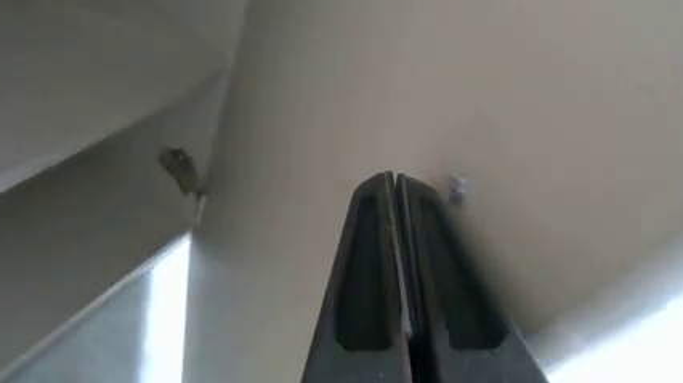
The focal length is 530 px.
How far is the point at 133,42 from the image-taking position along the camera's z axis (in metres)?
0.518

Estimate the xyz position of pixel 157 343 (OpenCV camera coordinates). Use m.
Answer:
(-0.266, 0.223, 0.757)

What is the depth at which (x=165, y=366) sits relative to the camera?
74.6 centimetres

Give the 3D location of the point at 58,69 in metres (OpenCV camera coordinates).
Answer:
(-0.246, -0.106, 0.467)

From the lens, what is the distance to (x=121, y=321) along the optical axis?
0.755 m

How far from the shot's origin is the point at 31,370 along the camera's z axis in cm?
67.7

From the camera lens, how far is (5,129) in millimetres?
412

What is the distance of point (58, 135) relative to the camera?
0.426 meters

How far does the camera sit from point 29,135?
0.416 metres

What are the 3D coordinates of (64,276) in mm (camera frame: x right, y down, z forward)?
(-349, 108, 665)

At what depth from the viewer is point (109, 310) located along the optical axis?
2.495 feet

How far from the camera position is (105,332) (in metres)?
0.738
